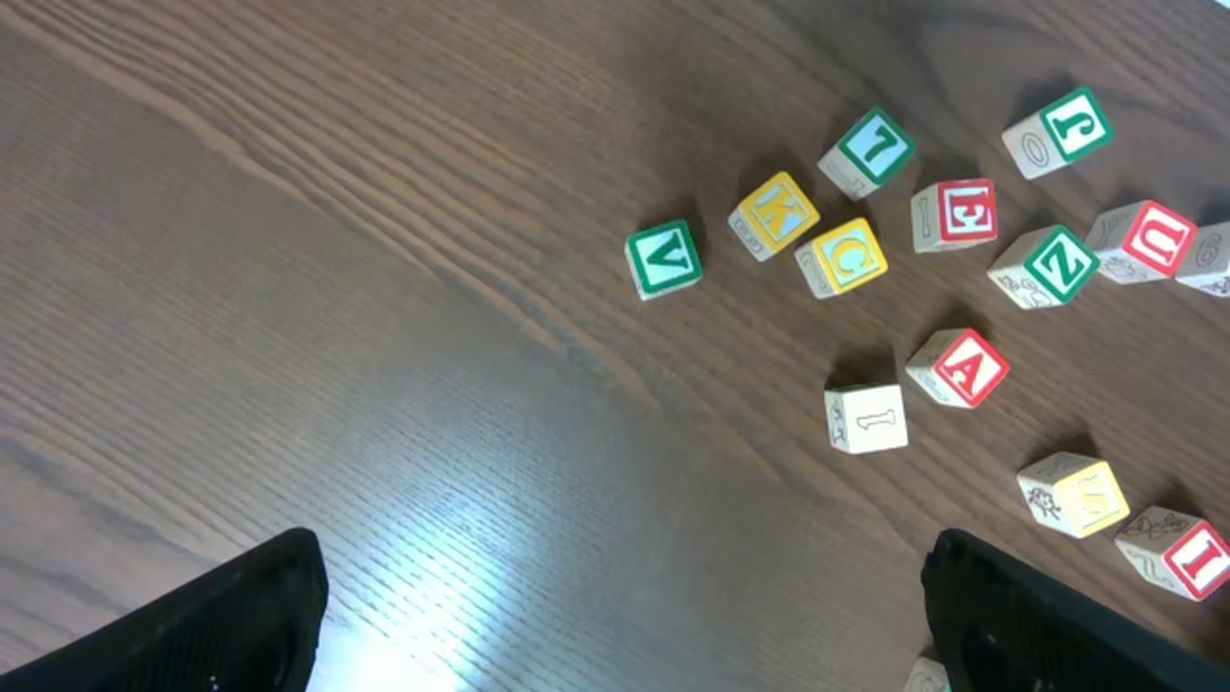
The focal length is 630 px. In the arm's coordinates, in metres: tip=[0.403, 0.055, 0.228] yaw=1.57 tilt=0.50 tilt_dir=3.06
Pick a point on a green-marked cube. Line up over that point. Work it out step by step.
Green-marked cube: pixel (664, 262)
Going straight down, the gripper lands at: (597, 430)
Gap right in the image ≈ 0.031 m
Gap up in the image ≈ 0.084 m
Image right, in the arm's axes = (cos(yaw), sin(yaw)) = (cos(1.57), sin(1.57)) = (0.001, 1.000)
Image up, in the arm's axes = (-sin(yaw), cos(yaw)) = (-1.000, 0.001)
Move = gap right * image right + gap up * image up = 0.031 * (0.001, 1.000) + 0.084 * (-1.000, 0.001) = (-0.084, 0.031) m
Target = tip + move = (0.403, 0.055) + (-0.084, 0.031) = (0.319, 0.086) m
Distance to move = sqrt((-0.084)^2 + 0.031^2) = 0.090 m
Lined up before moving (within 0.02 m)? 0.090 >= 0.02, so no
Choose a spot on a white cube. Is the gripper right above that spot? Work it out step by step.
White cube: pixel (865, 410)
Going straight down, the gripper lands at: (597, 430)
Gap right in the image ≈ 0.130 m
Gap up in the image ≈ 0.013 m
Image right, in the arm's axes = (cos(yaw), sin(yaw)) = (cos(1.57), sin(1.57)) = (0.001, 1.000)
Image up, in the arm's axes = (-sin(yaw), cos(yaw)) = (-1.000, 0.001)
Move = gap right * image right + gap up * image up = 0.130 * (0.001, 1.000) + 0.013 * (-1.000, 0.001) = (-0.013, 0.130) m
Target = tip + move = (0.403, 0.055) + (-0.013, 0.130) = (0.390, 0.185) m
Distance to move = sqrt((-0.013)^2 + 0.130^2) = 0.131 m
Lined up (within 0.02 m)? 0.131 >= 0.02, so no
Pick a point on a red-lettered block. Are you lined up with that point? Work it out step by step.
Red-lettered block: pixel (958, 366)
Going straight down, the gripper lands at: (597, 430)
Gap right in the image ≈ 0.176 m
Gap up in the image ≈ 0.035 m
Image right, in the arm's axes = (cos(yaw), sin(yaw)) = (cos(1.57), sin(1.57)) = (0.001, 1.000)
Image up, in the arm's axes = (-sin(yaw), cos(yaw)) = (-1.000, 0.001)
Move = gap right * image right + gap up * image up = 0.176 * (0.001, 1.000) + 0.035 * (-1.000, 0.001) = (-0.035, 0.176) m
Target = tip + move = (0.403, 0.055) + (-0.035, 0.176) = (0.368, 0.231) m
Distance to move = sqrt((-0.035)^2 + 0.176^2) = 0.179 m
Lined up (within 0.02 m)? 0.179 >= 0.02, so no
